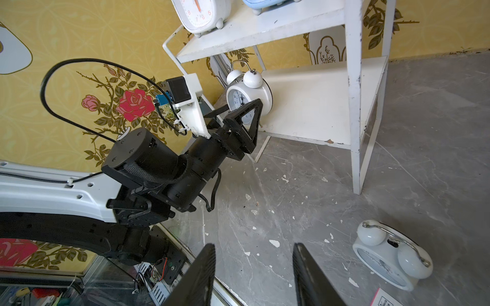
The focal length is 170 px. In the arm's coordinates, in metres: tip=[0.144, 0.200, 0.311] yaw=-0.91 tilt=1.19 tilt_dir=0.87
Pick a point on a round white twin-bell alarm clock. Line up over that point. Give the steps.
Round white twin-bell alarm clock: at (392, 255)
Going straight down, the gripper lands at: (326, 287)
Error right in the picture ≈ 0.103 m
Error up in the picture ≈ 0.028 m
Picture right, in the arm's axes = (cos(yaw), sin(yaw)) = (cos(-0.91), sin(-0.91)) = (0.614, -0.790)
Picture up, in the arm's axes = (-sin(yaw), cos(yaw)) = (0.790, 0.614)
Move = error right × picture right + error up × picture up = 0.103 × (0.614, -0.790) + 0.028 × (0.790, 0.614) = (0.085, -0.064) m
Target = tip + move = (0.144, 0.200) + (0.085, -0.064) = (0.229, 0.136) m
Length of the move = √(0.085² + (-0.064)²) = 0.106 m
Lined up already (within 0.02 m)? 0.106 ≥ 0.02, so no
